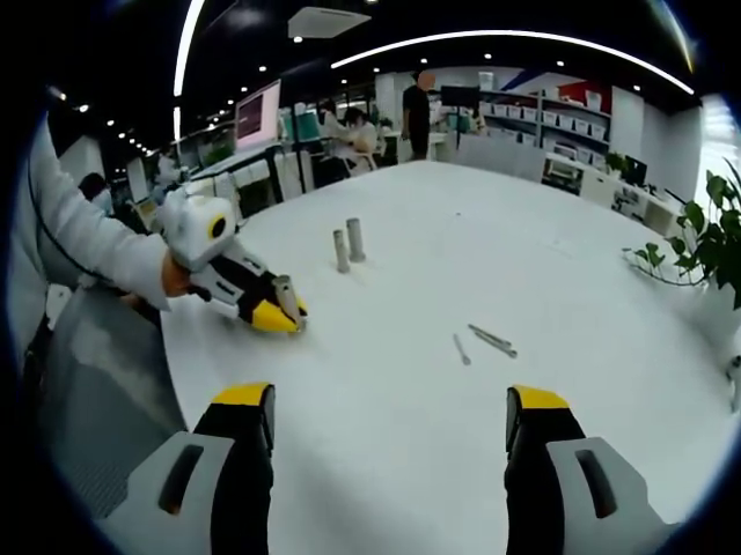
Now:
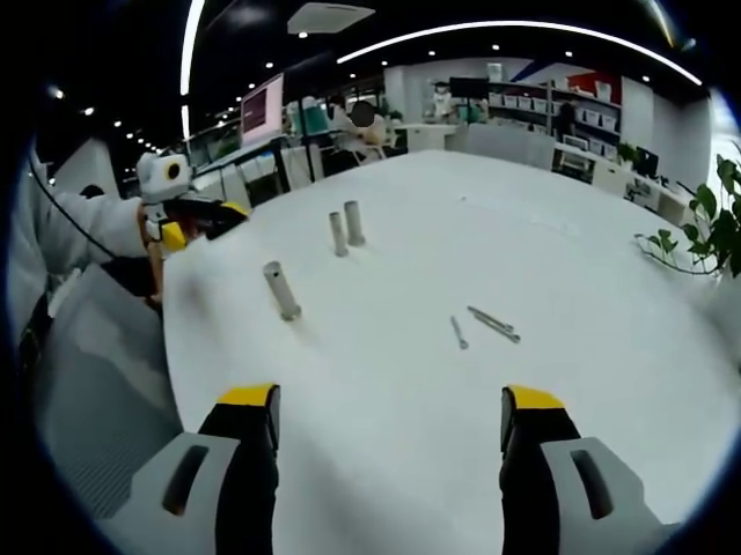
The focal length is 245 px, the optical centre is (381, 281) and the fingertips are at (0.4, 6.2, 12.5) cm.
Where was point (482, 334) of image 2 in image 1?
[482, 350]
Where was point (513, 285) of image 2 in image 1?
[509, 302]
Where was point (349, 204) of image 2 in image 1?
[350, 221]
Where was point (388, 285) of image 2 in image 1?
[391, 302]
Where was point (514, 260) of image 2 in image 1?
[509, 277]
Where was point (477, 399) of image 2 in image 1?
[479, 411]
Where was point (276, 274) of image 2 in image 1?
[285, 288]
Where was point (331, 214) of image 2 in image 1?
[335, 232]
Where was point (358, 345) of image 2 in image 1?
[365, 360]
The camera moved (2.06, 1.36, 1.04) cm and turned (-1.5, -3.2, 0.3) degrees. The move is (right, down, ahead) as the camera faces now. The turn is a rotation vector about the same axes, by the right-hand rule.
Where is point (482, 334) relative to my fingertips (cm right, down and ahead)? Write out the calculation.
In image 1: (482, 350)
Lens distortion: too large to triangulate
Estimated depth ≈ 20.9 cm
Right of the camera ≈ 9.3 cm
Down from the camera ≈ 4.9 cm
From the fingertips = (right, down, depth) − fingertips = (9.3, 4.9, 20.9) − (0.4, 6.2, 12.5) = (8.9, -1.3, 8.4) cm
Is that point where the fingertips would close? no
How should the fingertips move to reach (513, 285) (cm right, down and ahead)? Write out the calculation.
In image 1: (509, 302)
Lens distortion: small
Without the rotation = (509, 302) rotated by (1.5, 3.2, -0.3) degrees = (527, 295)
Shift in x = 527 − 513 = 14 px
Pixels from centre = 527 − 381 = 146 px
Depth = (focal length × move right − pixels from centre × move ahead) ÷ shift = (245 × 2.06 − 146 × 1.04) ÷ 14 = (504.7 − 151.84) ÷ 14 = 352.86 ÷ 14 = 25.2 cm
Right of the camera ≈ 15.1 cm
Down from the camera ≈ 0.4 cm
From the fingertips = (right, down, depth) − fingertips = (15.1, 0.4, 25.2) − (0.4, 6.2, 12.5) = (14.7, -5.8, 12.7) cm
Is that point where the fingertips would close? no
